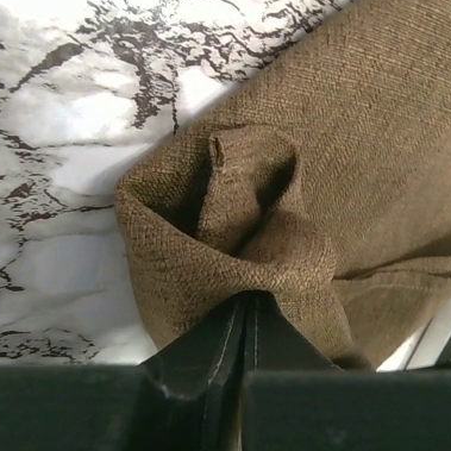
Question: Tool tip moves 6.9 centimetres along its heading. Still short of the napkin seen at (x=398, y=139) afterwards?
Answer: No

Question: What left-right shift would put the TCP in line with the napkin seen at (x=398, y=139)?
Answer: Right 0.053 metres

